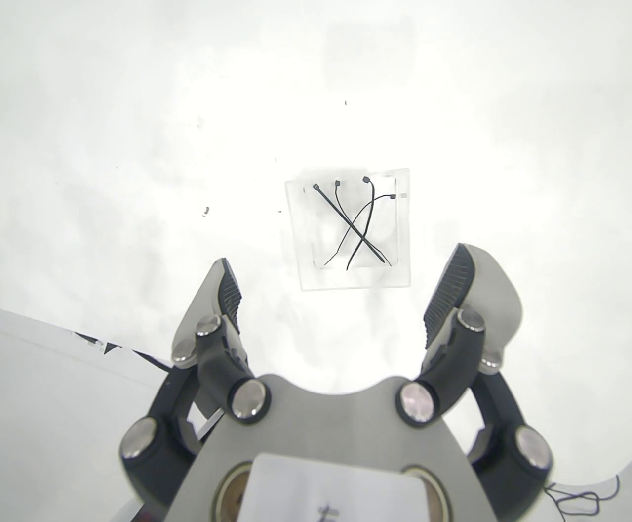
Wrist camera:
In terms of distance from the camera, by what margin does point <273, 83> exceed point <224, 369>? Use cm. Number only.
11.6
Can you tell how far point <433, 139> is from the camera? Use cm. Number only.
18.2
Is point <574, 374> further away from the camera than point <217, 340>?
yes
